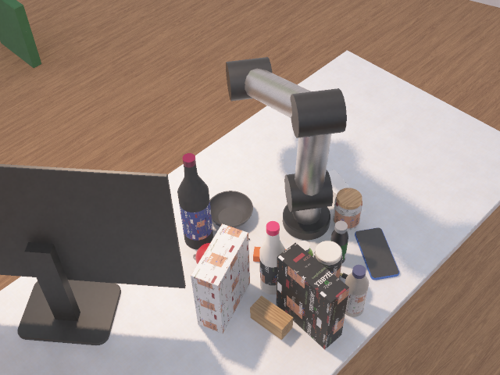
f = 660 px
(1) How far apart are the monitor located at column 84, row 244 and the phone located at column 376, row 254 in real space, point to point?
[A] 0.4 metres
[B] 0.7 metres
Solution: [B] 0.7 metres
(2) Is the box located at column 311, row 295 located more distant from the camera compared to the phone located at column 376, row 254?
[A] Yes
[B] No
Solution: [B] No
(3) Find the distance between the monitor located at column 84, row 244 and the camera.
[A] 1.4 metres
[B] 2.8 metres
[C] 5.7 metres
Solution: [A] 1.4 metres
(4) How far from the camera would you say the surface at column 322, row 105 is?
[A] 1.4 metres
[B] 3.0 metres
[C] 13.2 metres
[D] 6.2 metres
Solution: [A] 1.4 metres
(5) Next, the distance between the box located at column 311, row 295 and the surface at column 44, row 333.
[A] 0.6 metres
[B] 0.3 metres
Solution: [A] 0.6 metres
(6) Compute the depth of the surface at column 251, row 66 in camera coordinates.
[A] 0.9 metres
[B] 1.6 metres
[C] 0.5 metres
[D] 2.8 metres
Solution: [B] 1.6 metres
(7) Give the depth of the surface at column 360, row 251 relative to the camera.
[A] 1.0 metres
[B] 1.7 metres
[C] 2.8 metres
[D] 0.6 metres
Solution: [B] 1.7 metres
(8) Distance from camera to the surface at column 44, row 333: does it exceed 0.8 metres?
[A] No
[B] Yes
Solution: [B] Yes
